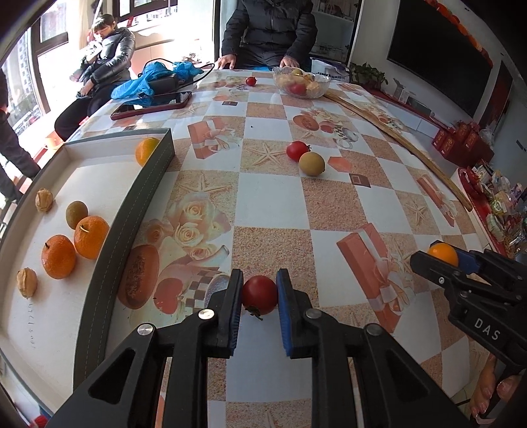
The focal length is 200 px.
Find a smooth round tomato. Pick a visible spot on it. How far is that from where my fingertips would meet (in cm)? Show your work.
Where the fingertips would meet: pixel (258, 277), depth ~ 13.1 cm
Smooth round tomato: pixel (259, 291), depth ~ 10.2 cm
Forward = object depth - fingertip depth = 10.2 - 13.1 = -2.9 cm
Right of the fingertips ~ 0.0 cm
Down from the fingertips ~ 0.0 cm
Distance = sqrt(forward**2 + right**2 + down**2) = sqrt((-2.9)**2 + 0.0**2 + 0.0**2) = 2.9 cm
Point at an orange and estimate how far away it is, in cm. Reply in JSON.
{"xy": [92, 229], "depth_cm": 11.4}
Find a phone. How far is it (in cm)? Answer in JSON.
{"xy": [174, 100], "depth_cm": 30.0}
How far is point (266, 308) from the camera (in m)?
0.10
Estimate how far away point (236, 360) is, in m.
0.11
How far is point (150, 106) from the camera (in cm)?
28.7
